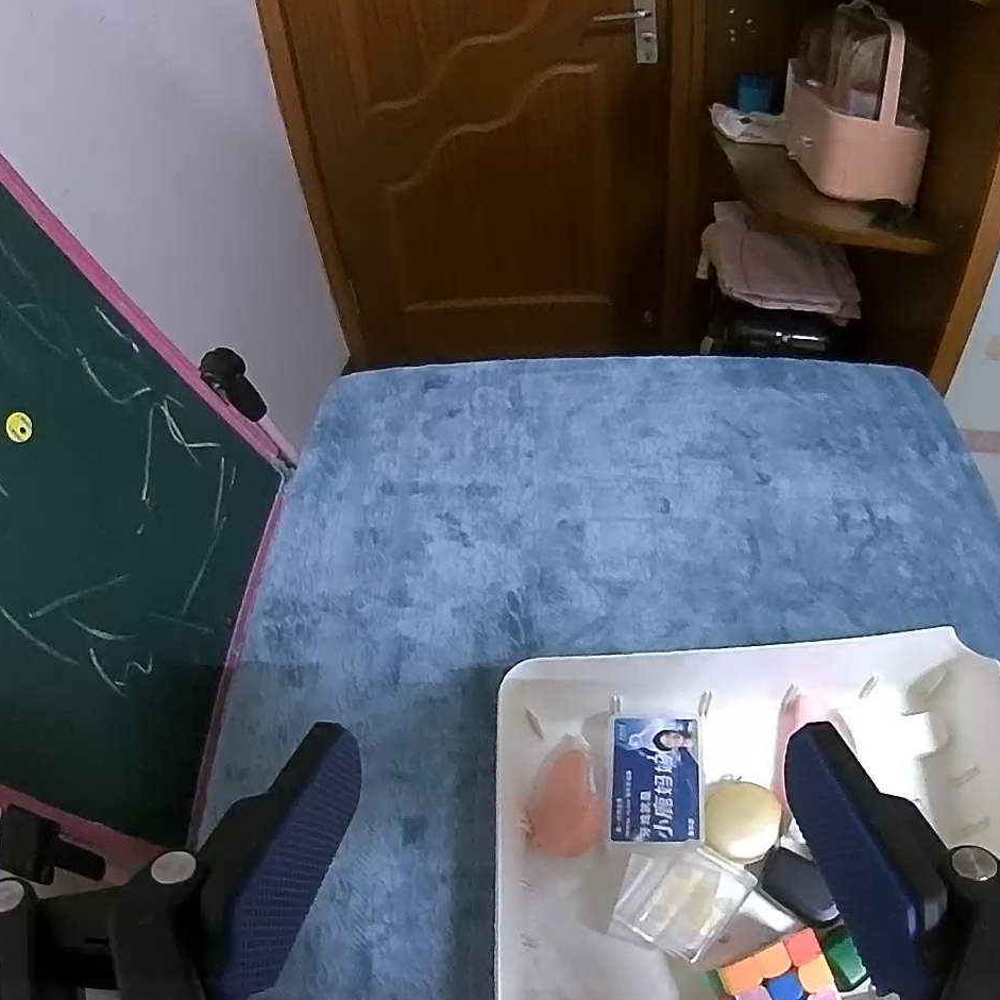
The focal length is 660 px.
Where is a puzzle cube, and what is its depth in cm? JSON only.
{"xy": [777, 992], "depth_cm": 26.4}
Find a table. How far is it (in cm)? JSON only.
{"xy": [564, 508], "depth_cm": 51.9}
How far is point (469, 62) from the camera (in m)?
0.996
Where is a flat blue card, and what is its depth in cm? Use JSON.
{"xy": [655, 781], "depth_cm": 35.6}
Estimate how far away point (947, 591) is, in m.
0.454
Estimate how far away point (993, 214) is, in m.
0.623
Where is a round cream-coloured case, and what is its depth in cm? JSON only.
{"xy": [742, 818], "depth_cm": 35.4}
